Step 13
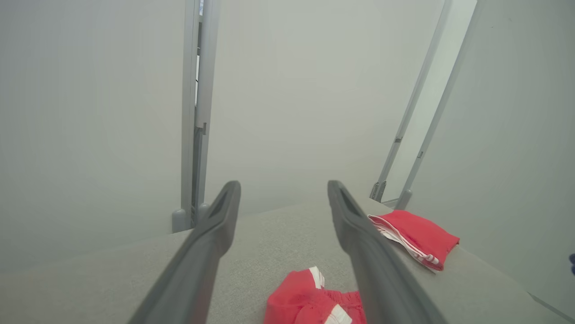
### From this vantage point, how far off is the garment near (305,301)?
Roughly 229 mm from the viewpoint.

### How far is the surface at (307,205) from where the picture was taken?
Depth: 565 mm.

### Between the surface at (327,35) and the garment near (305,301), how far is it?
734 mm or so.

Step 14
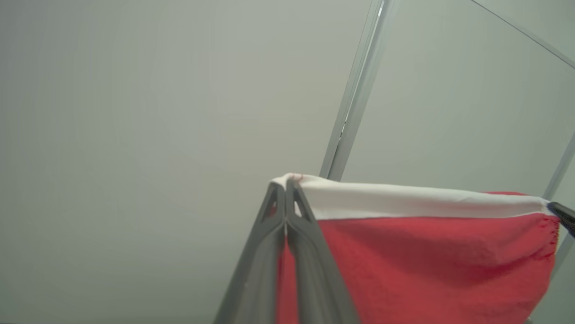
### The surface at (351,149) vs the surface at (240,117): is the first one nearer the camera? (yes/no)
No

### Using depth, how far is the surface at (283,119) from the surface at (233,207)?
About 261 mm apart.

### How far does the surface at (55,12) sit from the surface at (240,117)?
Just about 381 mm.

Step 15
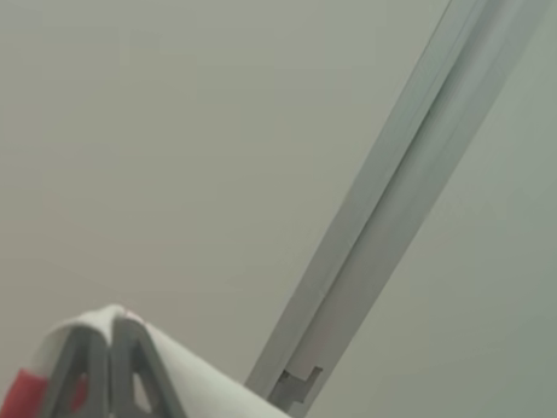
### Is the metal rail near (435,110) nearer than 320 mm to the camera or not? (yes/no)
No

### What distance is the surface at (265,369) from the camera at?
It's 457 mm away.

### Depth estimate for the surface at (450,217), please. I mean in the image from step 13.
About 1060 mm from the camera.

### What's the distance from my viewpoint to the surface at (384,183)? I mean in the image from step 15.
Maybe 454 mm.

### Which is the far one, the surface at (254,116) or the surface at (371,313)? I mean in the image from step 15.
The surface at (371,313) is the farther one.

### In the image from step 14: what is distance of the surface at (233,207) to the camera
It's about 602 mm away.

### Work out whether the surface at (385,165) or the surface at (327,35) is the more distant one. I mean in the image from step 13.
I'd go with the surface at (385,165).

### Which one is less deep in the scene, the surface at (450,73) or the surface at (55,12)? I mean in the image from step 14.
That would be the surface at (55,12).

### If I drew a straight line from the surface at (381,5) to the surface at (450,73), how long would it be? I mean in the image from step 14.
Estimated: 309 mm.

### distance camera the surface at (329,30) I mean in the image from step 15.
Depth: 395 mm.

